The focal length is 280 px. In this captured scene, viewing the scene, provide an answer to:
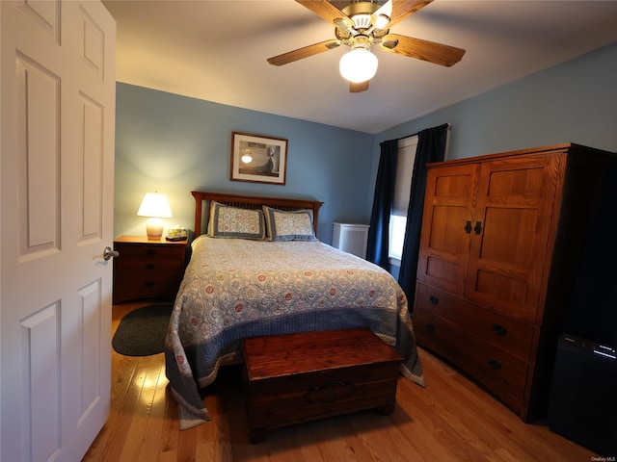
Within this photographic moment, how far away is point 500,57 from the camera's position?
2.06m

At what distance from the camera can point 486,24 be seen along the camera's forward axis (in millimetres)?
1726

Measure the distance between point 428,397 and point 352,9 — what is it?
2384 millimetres

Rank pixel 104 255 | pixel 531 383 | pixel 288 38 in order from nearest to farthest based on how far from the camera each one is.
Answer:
pixel 104 255, pixel 531 383, pixel 288 38

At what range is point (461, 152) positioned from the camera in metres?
2.84

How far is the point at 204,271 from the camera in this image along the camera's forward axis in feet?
5.74

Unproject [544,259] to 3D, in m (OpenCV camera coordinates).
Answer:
(1.36, 0.16, 1.61)

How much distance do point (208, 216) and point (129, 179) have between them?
0.97 metres

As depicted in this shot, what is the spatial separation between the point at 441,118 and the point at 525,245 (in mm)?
1927

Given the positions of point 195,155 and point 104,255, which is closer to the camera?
point 104,255

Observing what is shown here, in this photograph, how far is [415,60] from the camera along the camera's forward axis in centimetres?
216

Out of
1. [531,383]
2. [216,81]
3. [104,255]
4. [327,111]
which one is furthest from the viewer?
[327,111]

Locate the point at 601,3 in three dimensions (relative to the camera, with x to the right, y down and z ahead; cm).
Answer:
(157, -122, 149)

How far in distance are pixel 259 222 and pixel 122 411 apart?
2137 mm

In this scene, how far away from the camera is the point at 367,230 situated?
13.5 ft

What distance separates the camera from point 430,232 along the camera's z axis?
96.3 inches

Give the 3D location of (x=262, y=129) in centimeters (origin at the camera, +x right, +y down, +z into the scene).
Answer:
(-61, -135, 370)

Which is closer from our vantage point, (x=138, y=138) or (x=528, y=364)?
(x=528, y=364)

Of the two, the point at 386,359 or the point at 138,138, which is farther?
the point at 138,138

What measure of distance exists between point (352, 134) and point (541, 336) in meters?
3.35

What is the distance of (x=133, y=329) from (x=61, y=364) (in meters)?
1.55

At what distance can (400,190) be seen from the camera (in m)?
3.68

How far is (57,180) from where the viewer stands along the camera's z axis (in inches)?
39.8
